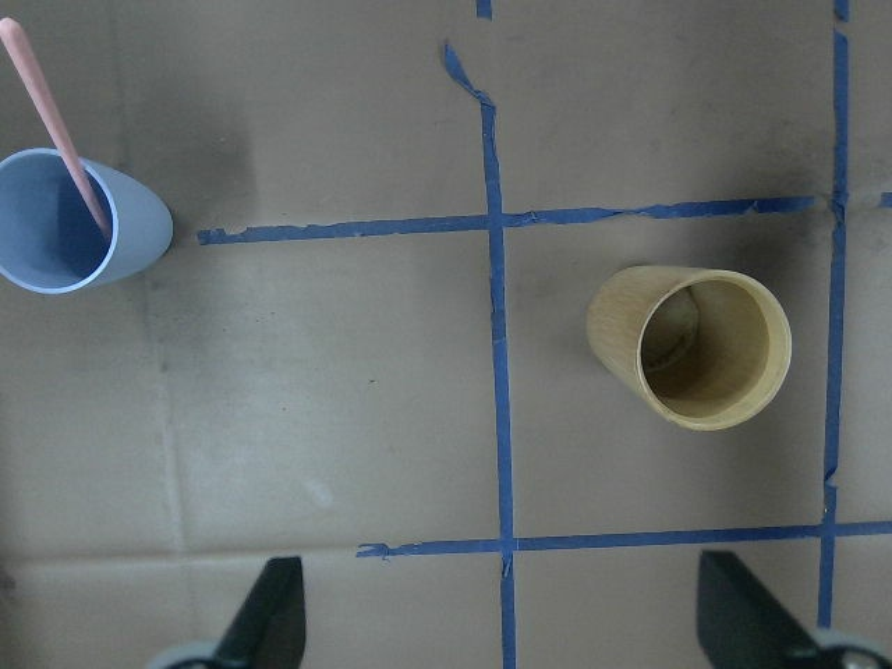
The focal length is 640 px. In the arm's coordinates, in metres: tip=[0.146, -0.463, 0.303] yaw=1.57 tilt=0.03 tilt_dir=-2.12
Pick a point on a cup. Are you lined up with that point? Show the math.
Cup: at (698, 340)
Where the gripper would land: (478, 382)
Offset right in the picture ≈ 0.150 m
Offset up in the picture ≈ 0.031 m
Picture right, in the arm's axes = (cos(yaw), sin(yaw)) = (cos(1.57), sin(1.57)) = (0.001, 1.000)
Picture up, in the arm's axes = (-sin(yaw), cos(yaw)) = (-1.000, 0.001)
Move = offset right * picture right + offset up * picture up = 0.150 * (0.001, 1.000) + 0.031 * (-1.000, 0.001) = (-0.031, 0.150) m
New position = tip + move = (0.146, -0.463) + (-0.031, 0.150) = (0.115, -0.313) m
Distance to move = sqrt((-0.031)^2 + 0.150^2) = 0.153 m
Lined up (within 0.02 m)? 0.153 >= 0.02, so no
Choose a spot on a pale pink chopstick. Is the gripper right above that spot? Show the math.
Pale pink chopstick: at (14, 35)
Where the gripper would land: (478, 382)
Offset right in the picture ≈ -0.184 m
Offset up in the picture ≈ 0.172 m
Picture right, in the arm's axes = (cos(yaw), sin(yaw)) = (cos(1.57), sin(1.57)) = (0.001, 1.000)
Picture up, in the arm's axes = (-sin(yaw), cos(yaw)) = (-1.000, 0.001)
Move = offset right * picture right + offset up * picture up = -0.184 * (0.001, 1.000) + 0.172 * (-1.000, 0.001) = (-0.172, -0.184) m
New position = tip + move = (0.146, -0.463) + (-0.172, -0.184) = (-0.026, -0.647) m
Distance to move = sqrt((-0.172)^2 + (-0.184)^2) = 0.252 m
Lined up (within 0.02 m)? 0.252 >= 0.02, so no
